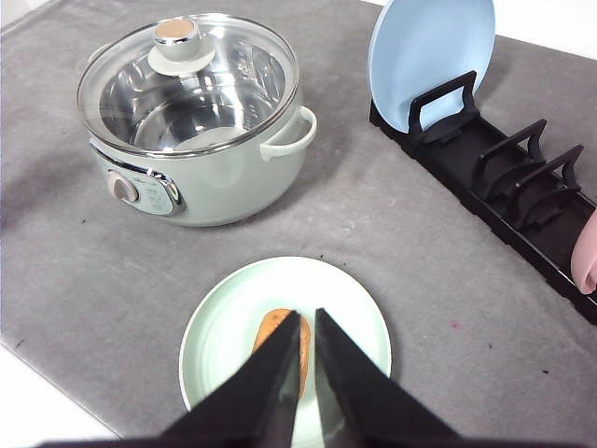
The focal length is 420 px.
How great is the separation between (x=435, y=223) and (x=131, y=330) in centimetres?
36.2

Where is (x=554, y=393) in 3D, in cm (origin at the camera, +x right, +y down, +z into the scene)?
(23.1, 15.9, 39.5)

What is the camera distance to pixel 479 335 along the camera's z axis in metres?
0.428

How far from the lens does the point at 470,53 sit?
1.850 ft

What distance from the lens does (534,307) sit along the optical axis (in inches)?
17.42

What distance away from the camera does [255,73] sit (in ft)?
1.765

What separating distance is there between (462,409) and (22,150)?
64.9cm

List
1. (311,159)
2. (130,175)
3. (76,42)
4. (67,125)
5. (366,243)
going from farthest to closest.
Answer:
(76,42)
(67,125)
(311,159)
(366,243)
(130,175)

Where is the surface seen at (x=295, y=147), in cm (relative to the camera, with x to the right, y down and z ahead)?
(-1.2, -7.6, 42.7)

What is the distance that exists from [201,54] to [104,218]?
24.2 centimetres

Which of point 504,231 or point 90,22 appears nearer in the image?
point 504,231

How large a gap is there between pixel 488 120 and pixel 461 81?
0.092m

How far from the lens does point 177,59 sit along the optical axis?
1.402 feet

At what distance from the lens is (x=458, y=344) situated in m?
0.423

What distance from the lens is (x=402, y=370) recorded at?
0.412 metres

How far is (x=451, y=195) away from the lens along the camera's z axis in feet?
1.742

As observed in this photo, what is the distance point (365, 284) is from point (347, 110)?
28.6 cm

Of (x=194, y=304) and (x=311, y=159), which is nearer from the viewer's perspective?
(x=194, y=304)

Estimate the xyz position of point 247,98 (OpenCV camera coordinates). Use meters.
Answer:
(-0.079, -0.166, 0.562)

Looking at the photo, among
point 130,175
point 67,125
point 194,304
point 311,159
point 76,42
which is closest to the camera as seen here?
point 130,175

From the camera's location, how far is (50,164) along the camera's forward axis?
58.7cm

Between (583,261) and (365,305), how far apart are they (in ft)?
0.652
